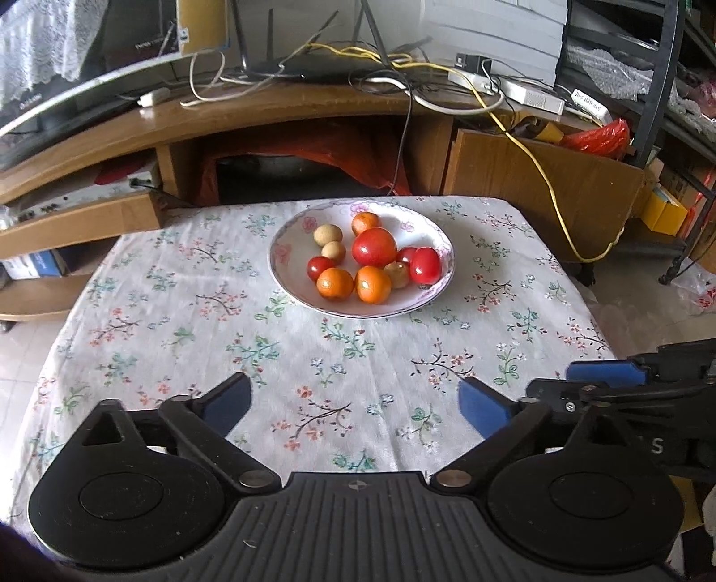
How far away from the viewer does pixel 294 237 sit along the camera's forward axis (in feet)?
1.164

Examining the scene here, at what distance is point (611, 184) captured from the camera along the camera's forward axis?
46.1 centimetres

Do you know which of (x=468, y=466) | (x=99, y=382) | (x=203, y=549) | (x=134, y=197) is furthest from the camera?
(x=134, y=197)

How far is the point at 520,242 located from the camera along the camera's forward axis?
0.388m

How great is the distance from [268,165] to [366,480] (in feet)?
1.723

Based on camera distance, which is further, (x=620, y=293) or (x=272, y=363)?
(x=620, y=293)

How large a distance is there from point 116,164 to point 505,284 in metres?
0.588

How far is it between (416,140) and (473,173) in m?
0.191

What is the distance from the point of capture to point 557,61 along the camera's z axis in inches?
23.65

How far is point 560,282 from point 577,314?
0.166ft

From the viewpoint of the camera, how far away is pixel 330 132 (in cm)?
49.3

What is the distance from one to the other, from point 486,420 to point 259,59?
2.322ft

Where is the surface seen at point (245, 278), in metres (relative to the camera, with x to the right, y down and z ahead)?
(-0.118, -0.026, 0.341)

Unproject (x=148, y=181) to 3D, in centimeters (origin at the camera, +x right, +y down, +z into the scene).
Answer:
(-30.2, -17.6, 39.4)

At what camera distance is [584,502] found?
0.145 feet

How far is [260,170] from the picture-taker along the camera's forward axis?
497mm

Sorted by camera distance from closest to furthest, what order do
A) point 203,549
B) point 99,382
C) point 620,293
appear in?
1. point 203,549
2. point 99,382
3. point 620,293

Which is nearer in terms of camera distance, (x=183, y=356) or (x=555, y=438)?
(x=555, y=438)

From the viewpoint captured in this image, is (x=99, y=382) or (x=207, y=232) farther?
(x=207, y=232)

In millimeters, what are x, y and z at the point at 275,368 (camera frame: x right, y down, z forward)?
(-67, 55, 270)

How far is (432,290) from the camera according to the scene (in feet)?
0.979

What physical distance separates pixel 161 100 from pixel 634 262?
1.341 meters

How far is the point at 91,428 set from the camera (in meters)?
0.067
